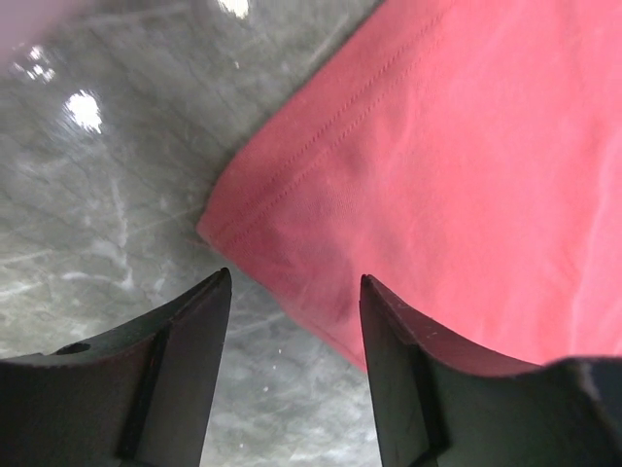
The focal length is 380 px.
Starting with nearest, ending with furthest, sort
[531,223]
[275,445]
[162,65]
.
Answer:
[162,65] < [531,223] < [275,445]

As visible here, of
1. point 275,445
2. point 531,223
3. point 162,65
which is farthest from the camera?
point 275,445

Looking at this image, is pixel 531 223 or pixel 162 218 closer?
pixel 162 218

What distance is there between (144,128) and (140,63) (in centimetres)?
2.0

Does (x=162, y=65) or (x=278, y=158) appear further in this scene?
(x=278, y=158)

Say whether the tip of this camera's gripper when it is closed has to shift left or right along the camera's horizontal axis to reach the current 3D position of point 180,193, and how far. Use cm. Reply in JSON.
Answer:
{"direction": "left", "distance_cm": 4.2}

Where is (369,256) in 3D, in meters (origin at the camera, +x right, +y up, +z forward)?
(0.029, -0.010, 0.181)

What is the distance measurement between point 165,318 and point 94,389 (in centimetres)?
3.8

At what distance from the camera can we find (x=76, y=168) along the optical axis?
0.13 m

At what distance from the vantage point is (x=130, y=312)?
0.16 meters

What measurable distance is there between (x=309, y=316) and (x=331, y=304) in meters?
0.01

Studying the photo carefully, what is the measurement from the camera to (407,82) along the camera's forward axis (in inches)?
5.81

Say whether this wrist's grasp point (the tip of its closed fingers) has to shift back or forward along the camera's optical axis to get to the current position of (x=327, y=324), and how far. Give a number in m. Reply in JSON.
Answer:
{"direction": "forward", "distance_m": 0.043}

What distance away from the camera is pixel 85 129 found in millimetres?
122

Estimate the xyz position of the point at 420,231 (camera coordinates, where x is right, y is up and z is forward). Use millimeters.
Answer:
(53, 2, 183)

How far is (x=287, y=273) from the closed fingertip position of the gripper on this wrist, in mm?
22

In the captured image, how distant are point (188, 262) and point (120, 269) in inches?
1.00

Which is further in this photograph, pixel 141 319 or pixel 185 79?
pixel 185 79

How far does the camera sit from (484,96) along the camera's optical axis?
0.16 meters

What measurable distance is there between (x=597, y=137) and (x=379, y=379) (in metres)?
0.18

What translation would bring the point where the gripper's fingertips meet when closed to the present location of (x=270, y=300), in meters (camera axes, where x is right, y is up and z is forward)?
(-0.012, -0.012, 0.026)

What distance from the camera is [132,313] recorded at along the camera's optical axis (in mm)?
157

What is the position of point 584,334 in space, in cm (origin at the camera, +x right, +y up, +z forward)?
(20.1, -7.2, 27.5)

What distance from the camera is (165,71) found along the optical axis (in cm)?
12.2

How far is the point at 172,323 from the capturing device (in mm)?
91

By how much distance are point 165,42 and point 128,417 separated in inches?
4.20

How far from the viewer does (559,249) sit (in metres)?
0.22
